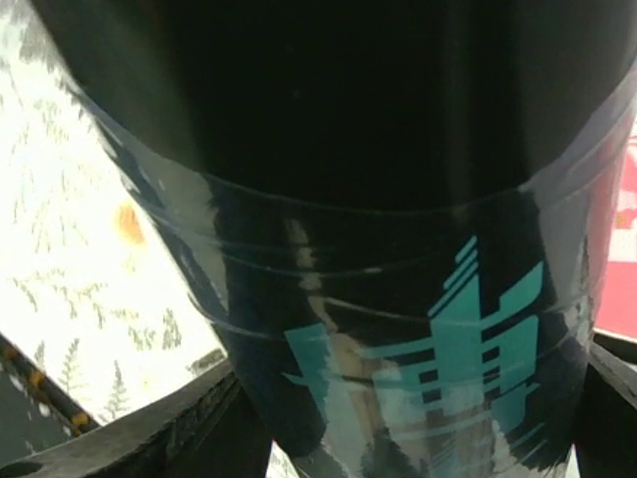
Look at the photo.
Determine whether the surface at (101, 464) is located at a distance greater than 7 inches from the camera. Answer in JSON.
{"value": false}

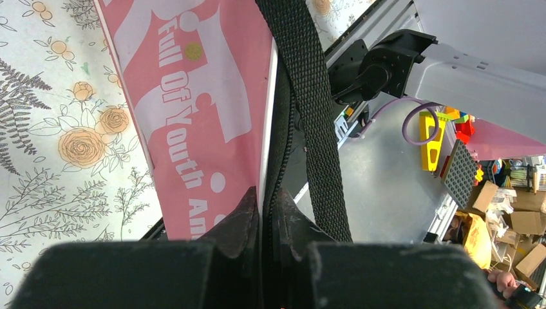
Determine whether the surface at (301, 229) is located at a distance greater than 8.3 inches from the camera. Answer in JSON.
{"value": false}

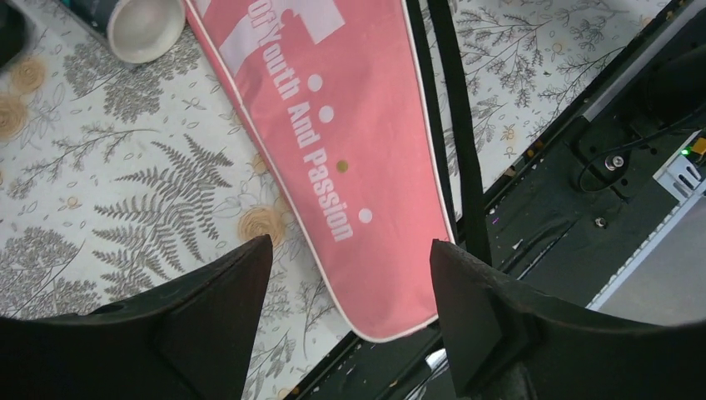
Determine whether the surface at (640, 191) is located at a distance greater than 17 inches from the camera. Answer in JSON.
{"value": false}

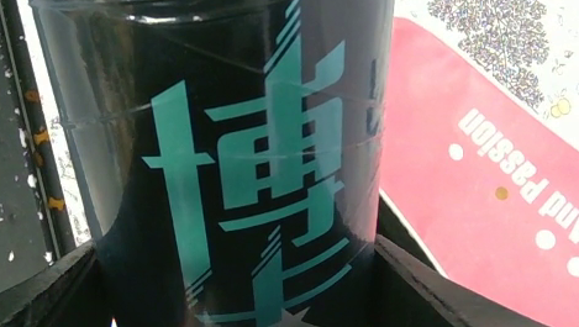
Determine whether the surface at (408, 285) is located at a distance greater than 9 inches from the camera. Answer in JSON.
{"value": false}

